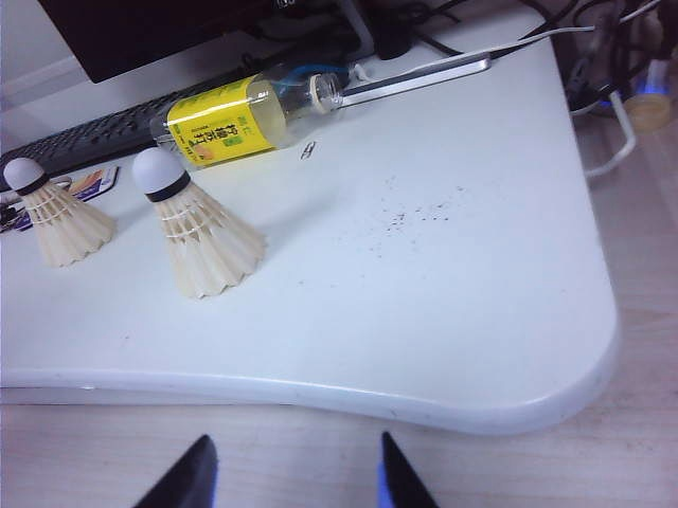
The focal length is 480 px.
Point (124, 216) sits 17.2 in from the camera.
The distance between the lens and point (130, 445) is 11.0 in.
The 3D distance between point (178, 138) and point (189, 445) comes to 10.7 in.
Point (178, 138) has a depth from the camera of 17.0 in.
The nearer to the camera, of point (324, 392) and point (189, 445), is point (324, 392).
In this image, the depth of point (402, 138) is roughly 14.1 in.
Relative to the camera, point (509, 406) sits at a depth of 6.7 in.
